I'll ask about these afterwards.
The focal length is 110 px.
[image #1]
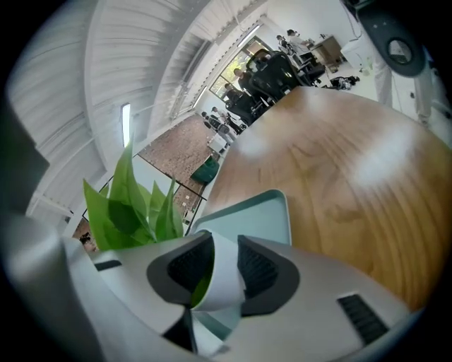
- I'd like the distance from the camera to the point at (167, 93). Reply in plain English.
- The camera is 260 centimetres from the point at (167, 93).
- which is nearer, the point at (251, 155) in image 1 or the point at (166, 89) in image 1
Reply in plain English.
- The closer one is the point at (251, 155) in image 1.
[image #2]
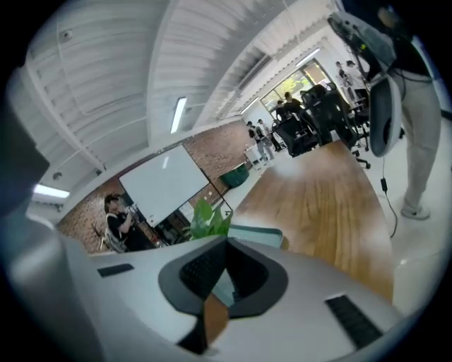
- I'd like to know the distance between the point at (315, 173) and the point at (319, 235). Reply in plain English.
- roughly 31 centimetres
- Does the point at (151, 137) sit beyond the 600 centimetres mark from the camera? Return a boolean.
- False
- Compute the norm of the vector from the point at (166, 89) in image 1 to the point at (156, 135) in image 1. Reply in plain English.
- approx 161 centimetres
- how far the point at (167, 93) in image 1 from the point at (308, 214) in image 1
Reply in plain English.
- Roughly 423 centimetres.
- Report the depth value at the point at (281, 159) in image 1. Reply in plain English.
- Approximately 23 centimetres.
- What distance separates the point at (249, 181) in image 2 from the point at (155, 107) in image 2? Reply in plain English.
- Estimated: 326 centimetres.
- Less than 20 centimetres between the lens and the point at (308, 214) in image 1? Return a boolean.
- True
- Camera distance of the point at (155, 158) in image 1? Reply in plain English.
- That's 298 centimetres.
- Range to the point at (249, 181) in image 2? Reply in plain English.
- It's about 333 centimetres away.
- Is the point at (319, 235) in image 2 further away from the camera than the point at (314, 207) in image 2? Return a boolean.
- False
